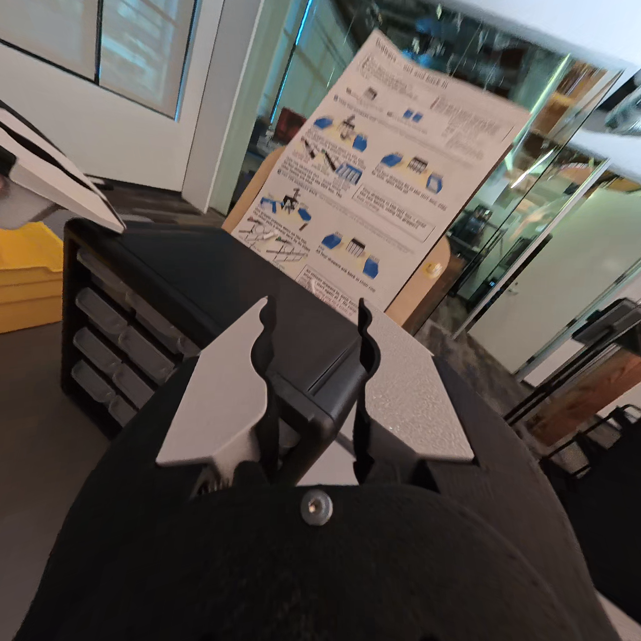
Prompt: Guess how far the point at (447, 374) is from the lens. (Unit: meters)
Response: 0.084 meters

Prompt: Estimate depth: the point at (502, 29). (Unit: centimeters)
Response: 192.9 centimeters

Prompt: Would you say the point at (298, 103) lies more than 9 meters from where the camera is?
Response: No

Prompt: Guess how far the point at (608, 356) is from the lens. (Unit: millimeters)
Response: 2197 millimeters

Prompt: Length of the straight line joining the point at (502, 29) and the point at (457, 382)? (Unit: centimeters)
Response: 307.3 centimeters

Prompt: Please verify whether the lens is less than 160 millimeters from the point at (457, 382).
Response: Yes

